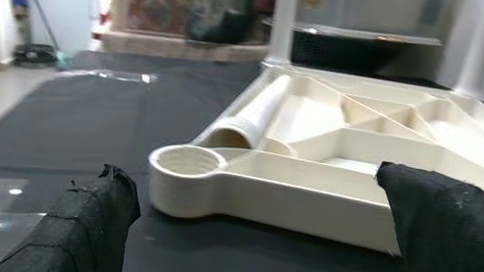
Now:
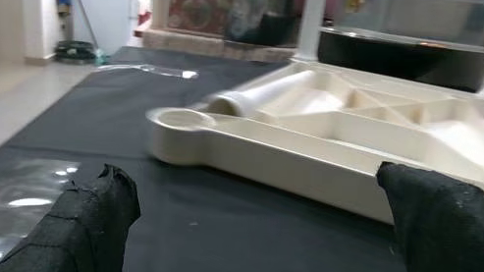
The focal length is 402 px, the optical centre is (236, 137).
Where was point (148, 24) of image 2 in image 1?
[108, 25]
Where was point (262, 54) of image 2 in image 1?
[225, 53]
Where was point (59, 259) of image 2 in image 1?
on the gripper
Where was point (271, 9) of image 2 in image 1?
[232, 7]
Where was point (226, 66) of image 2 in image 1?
[187, 67]
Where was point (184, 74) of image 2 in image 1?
[143, 78]
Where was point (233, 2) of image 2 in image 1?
[193, 1]
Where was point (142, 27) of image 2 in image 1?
[102, 28]
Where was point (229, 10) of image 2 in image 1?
[189, 9]
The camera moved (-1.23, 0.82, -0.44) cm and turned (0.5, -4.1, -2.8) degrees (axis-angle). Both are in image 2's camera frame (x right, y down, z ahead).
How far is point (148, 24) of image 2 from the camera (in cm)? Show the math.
Match in image 1: (108, 25)
Lens distortion: small
Corrected for the turn = (108, 25) rotated by (-0.5, 4.1, 2.8) degrees = (145, 26)
Parallax in x = 145 - 148 = -3 px, too small to triangulate
Estimated depth ≈ 123.4 cm
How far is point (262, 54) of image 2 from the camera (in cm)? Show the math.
Match in image 1: (225, 53)
Lens distortion: small
Corrected for the turn = (225, 53) rotated by (-0.5, 4.1, 2.8) degrees = (258, 57)
Parallax in x = 258 - 262 = -4 px, too small to triangulate
Estimated depth ≈ 121.9 cm
